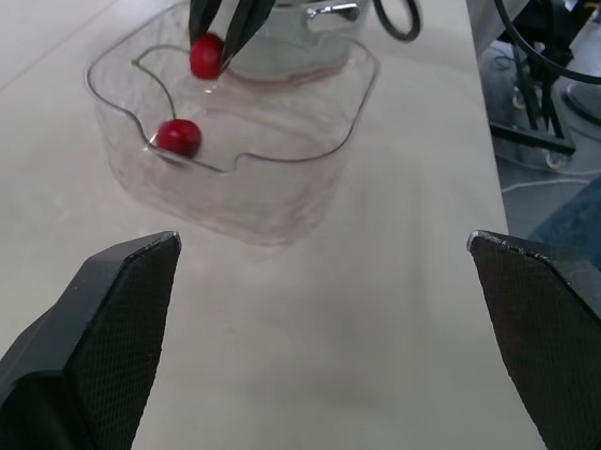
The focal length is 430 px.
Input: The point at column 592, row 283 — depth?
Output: 70 millimetres
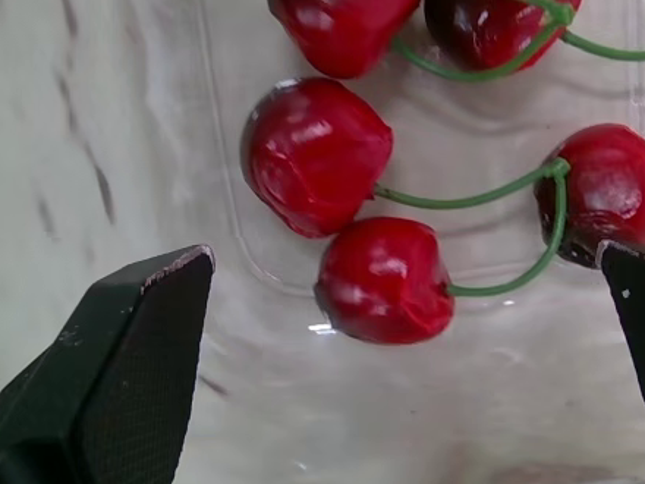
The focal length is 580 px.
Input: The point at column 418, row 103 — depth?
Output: 135 millimetres
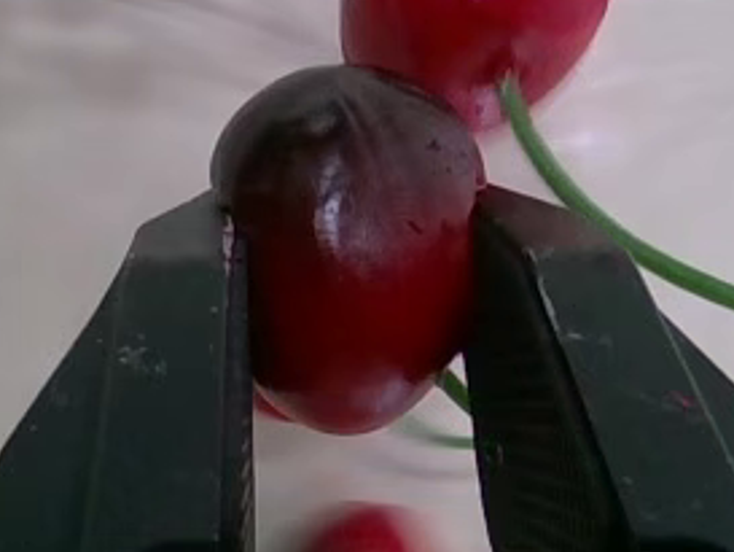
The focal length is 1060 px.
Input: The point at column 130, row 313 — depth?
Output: 72 millimetres
